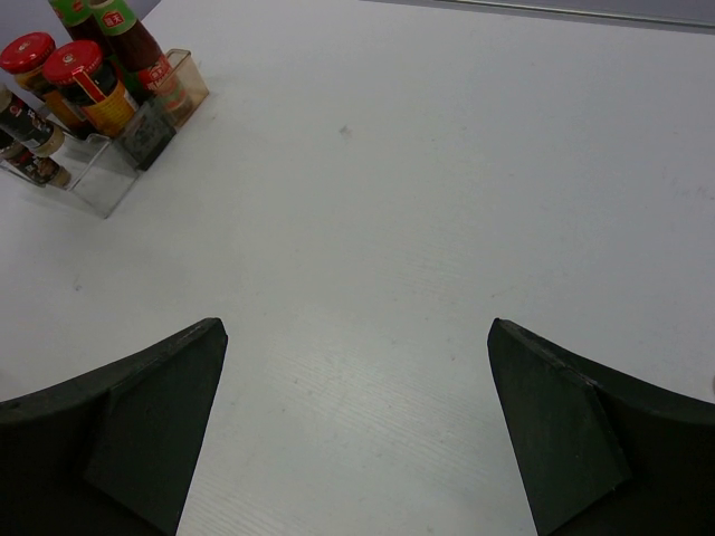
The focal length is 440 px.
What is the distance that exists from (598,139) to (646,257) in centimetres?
14.5

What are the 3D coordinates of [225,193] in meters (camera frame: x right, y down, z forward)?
(-0.151, -0.085, 0.516)

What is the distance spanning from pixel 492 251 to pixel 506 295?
1.84 inches

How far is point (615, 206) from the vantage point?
0.415 meters

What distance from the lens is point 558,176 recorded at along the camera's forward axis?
44.3 cm

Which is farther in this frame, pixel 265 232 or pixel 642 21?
pixel 642 21

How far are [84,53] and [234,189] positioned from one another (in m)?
0.210

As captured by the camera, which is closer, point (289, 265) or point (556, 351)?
point (556, 351)

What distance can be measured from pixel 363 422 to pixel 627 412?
31.0 centimetres

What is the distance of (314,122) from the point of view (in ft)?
1.799

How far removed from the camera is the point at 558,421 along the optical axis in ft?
0.312

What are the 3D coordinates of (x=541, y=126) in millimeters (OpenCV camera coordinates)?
(205, -153, 479)

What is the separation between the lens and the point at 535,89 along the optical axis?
508mm

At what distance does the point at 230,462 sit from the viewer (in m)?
0.363

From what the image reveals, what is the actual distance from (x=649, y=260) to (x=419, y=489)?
10.93 inches

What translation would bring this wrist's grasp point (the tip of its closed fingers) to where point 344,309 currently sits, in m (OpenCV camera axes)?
(-0.009, 0.020, 0.264)

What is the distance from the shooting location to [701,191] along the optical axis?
406 millimetres

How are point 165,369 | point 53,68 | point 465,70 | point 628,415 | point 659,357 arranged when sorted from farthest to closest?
point 465,70 > point 53,68 > point 659,357 > point 165,369 > point 628,415

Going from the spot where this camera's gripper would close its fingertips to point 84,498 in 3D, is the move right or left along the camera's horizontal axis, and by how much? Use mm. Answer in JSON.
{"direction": "left", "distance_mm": 47}

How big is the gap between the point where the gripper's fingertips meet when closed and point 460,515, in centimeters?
24.3

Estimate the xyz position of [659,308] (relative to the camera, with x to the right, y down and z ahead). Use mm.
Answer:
(254, 35, 361)

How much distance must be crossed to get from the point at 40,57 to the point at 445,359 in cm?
54.4

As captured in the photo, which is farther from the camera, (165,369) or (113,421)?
(165,369)

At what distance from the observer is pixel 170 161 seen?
562mm

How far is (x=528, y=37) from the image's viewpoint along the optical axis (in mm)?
554

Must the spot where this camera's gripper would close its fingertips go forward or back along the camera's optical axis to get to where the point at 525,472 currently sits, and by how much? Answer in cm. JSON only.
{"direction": "back", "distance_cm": 3.4}

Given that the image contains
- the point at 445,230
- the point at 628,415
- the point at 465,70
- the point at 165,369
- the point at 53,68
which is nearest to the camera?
the point at 628,415
